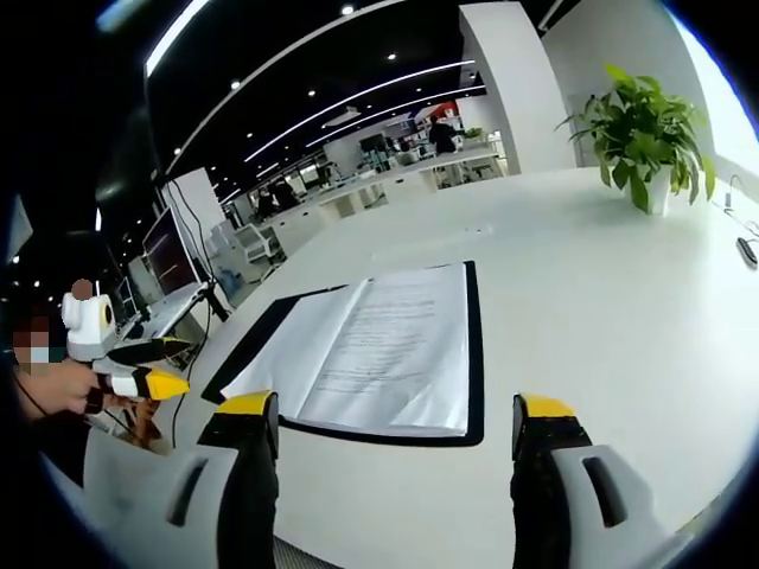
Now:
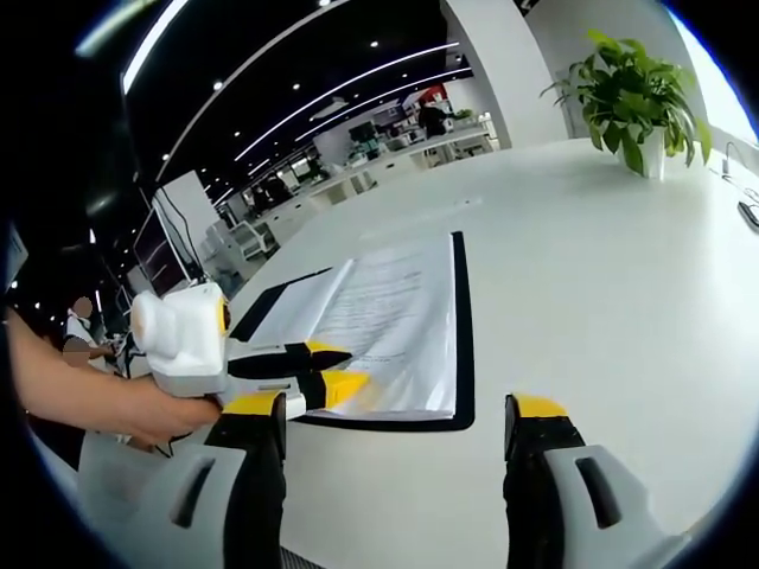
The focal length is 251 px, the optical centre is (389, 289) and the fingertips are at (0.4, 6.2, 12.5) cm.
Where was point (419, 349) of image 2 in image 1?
[435, 371]
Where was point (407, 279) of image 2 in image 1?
[421, 306]
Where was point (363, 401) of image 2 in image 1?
[382, 417]
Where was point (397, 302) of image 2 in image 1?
[412, 326]
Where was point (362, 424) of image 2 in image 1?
[381, 439]
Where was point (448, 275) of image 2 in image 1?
[461, 304]
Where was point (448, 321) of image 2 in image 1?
[463, 349]
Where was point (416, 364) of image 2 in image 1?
[433, 386]
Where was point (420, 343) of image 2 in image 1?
[436, 365]
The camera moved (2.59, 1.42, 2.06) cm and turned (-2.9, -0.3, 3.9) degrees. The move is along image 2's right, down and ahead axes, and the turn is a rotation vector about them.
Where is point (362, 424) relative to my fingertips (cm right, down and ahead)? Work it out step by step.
Match in image 1: (381, 439)
Lens distortion: too large to triangulate
Estimated depth: about 19.2 cm
Right of the camera: about -2.3 cm
Down from the camera: about 11.6 cm
From the fingertips = (right, down, depth) - fingertips = (-2.3, 11.6, 19.2) - (0.4, 6.2, 12.5) = (-2.7, 5.4, 6.7) cm
Between the fingers? no
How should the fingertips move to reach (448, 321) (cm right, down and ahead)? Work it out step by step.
Match in image 1: (463, 349)
Lens distortion: too large to triangulate
Estimated depth: about 23.3 cm
Right of the camera: about 5.7 cm
Down from the camera: about 3.1 cm
From the fingertips = (right, down, depth) - fingertips = (5.7, 3.1, 23.3) - (0.4, 6.2, 12.5) = (5.3, -3.1, 10.8) cm
Between the fingers? no
